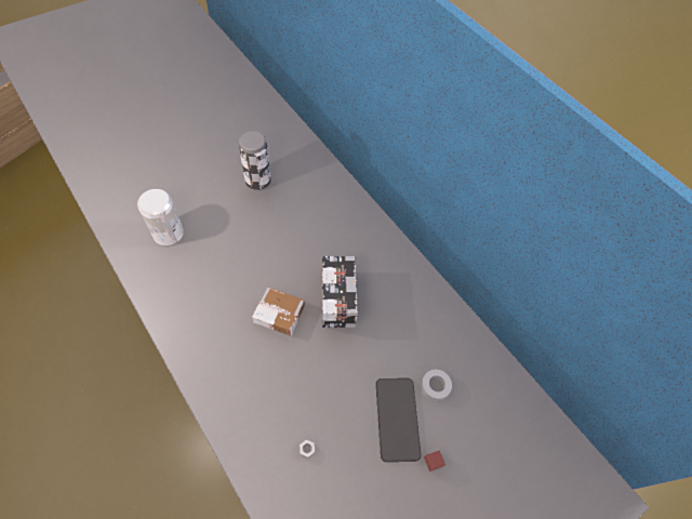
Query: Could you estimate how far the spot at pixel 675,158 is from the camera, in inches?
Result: ~93.6 in
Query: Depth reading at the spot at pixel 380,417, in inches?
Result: ~36.5 in
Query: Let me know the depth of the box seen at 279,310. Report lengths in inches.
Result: ~39.6 in
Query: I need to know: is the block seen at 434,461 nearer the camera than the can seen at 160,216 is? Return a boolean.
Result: true
